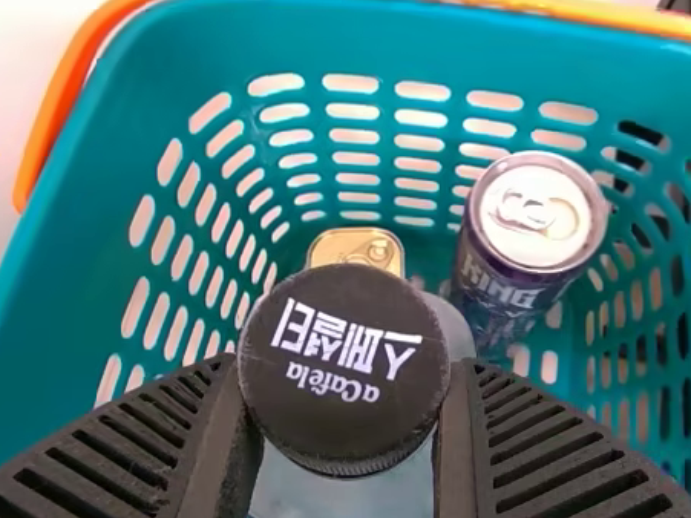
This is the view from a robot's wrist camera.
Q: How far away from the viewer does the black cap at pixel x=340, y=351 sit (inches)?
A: 4 inches
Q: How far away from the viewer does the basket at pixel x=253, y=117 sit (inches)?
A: 11 inches
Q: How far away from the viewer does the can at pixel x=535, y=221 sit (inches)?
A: 9 inches
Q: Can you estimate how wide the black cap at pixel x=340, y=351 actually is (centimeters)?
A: 4 centimeters
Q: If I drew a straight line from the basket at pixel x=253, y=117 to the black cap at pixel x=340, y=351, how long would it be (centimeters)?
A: 21 centimeters
